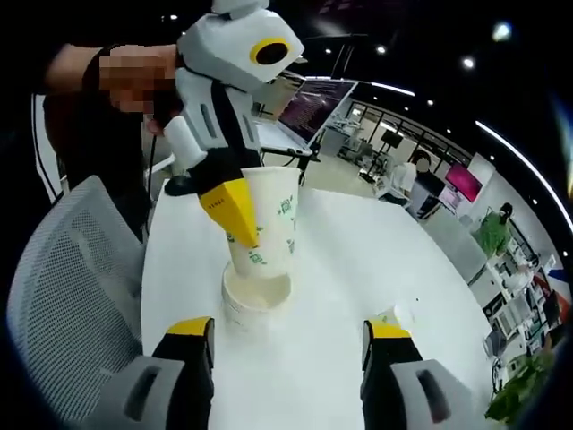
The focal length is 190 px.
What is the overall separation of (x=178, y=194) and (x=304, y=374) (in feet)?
1.520

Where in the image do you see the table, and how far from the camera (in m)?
(358, 259), 0.458 m

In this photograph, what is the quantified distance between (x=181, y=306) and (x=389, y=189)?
6.460 feet

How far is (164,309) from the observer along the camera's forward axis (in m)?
0.211

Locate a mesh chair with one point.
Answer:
(64, 296)

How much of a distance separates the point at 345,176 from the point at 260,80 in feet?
13.001

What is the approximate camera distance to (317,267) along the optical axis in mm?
387

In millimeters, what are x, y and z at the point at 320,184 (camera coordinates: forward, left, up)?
(2804, -504, 685)

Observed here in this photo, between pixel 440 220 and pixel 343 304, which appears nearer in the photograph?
pixel 343 304

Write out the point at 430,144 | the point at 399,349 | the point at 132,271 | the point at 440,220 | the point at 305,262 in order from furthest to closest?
1. the point at 430,144
2. the point at 440,220
3. the point at 305,262
4. the point at 132,271
5. the point at 399,349

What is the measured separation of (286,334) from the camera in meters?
0.253

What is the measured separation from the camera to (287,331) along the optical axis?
10.19 inches

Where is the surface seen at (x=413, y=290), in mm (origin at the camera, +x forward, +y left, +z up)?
(434, -363, -176)

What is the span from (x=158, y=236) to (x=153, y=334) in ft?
0.634

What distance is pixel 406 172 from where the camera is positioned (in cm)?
152.9

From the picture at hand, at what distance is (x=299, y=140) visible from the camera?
499mm

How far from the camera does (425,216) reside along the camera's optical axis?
3.516 metres

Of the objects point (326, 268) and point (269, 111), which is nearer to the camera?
point (326, 268)

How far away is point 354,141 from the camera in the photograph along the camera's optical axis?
189.85 inches

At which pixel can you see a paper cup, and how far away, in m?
(269, 224), 0.131 m
